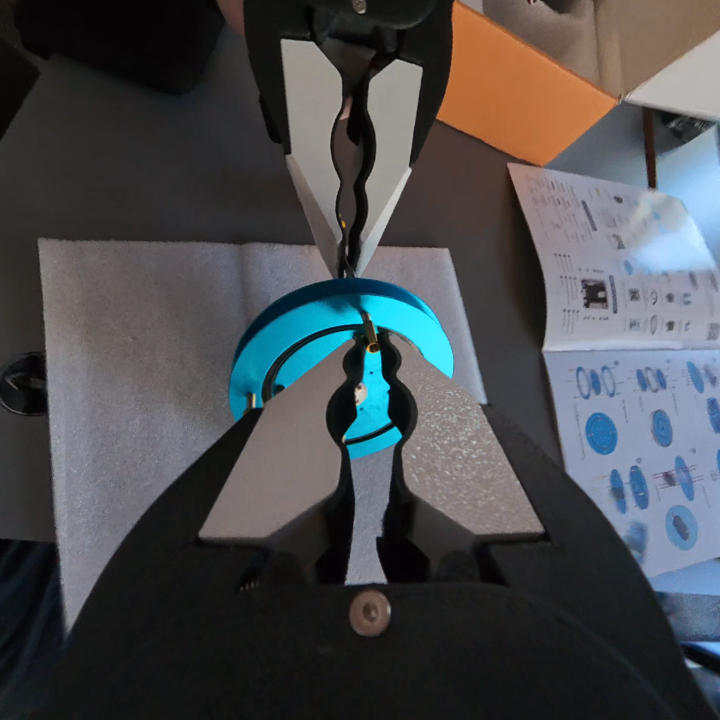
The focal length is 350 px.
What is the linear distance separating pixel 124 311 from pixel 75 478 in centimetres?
9.6

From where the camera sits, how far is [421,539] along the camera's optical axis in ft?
0.229

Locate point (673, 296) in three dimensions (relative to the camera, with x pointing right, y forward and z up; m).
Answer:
(0.352, 0.374, 0.069)

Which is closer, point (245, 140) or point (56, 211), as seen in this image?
point (56, 211)

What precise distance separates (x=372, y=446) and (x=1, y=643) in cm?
33.0

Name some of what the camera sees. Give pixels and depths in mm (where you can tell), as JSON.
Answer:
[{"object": "brass standoff", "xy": [370, 336]}, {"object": "blue disc assembly", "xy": [320, 327], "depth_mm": 161}]

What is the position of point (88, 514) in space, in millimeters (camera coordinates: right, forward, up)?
(-143, 190, -83)

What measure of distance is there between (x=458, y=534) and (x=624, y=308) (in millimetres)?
394

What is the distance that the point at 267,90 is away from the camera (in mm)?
155

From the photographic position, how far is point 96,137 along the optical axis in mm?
239

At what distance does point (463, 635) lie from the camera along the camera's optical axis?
0.046 m

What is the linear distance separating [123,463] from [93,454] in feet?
0.050

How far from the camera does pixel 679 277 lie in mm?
385

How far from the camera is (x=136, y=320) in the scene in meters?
0.219

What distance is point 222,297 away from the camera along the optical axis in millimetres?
239

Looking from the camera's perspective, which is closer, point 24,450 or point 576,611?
point 576,611

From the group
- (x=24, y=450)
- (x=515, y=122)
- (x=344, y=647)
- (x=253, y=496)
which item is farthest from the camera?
(x=515, y=122)

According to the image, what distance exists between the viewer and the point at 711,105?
0.985 feet
